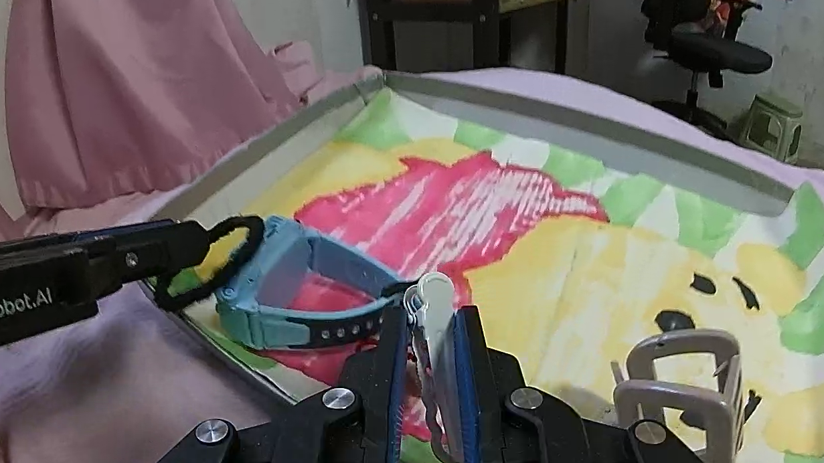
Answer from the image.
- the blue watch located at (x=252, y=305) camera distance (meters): 0.13
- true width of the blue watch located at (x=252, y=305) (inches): 2
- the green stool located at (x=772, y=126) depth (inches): 51
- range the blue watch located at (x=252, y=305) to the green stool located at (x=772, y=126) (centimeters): 203
